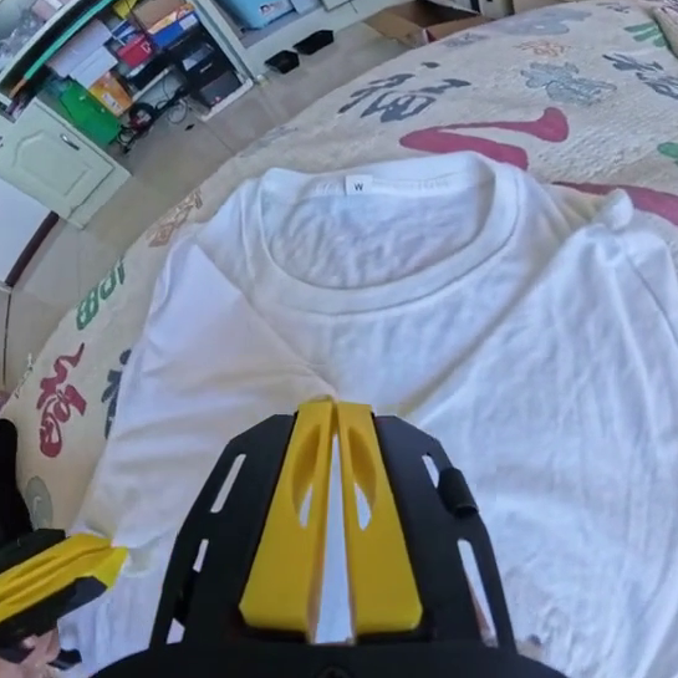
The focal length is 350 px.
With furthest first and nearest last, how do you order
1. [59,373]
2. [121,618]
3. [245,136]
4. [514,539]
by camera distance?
[245,136], [59,373], [121,618], [514,539]

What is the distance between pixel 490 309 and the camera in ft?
0.57

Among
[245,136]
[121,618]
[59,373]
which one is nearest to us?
[121,618]

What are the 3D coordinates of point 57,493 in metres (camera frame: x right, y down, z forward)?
(-0.280, 0.137, 0.252)

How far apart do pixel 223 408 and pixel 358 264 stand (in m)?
0.12

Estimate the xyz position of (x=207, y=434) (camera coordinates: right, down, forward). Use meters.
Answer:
(-0.083, 0.058, 0.203)

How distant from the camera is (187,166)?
1296mm

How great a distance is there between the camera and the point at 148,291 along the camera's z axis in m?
0.30

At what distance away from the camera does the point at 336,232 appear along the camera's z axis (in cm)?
23.5

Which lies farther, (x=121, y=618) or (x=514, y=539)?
(x=121, y=618)

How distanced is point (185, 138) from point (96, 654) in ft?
5.91

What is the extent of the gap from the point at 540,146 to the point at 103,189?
74.60 inches

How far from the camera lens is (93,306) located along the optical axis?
330 mm

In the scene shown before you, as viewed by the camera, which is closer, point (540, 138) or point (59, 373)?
point (540, 138)

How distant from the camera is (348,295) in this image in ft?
0.68

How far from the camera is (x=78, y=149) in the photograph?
123.6 centimetres

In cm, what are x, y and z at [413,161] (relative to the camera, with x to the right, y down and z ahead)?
(5.1, -12.6, 23.1)

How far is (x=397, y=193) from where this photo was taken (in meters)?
0.23

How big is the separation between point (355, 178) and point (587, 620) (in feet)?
0.96

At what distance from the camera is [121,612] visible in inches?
6.70

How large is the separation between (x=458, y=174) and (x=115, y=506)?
334 mm

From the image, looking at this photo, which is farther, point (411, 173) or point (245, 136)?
point (245, 136)

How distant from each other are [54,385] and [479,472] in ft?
1.36
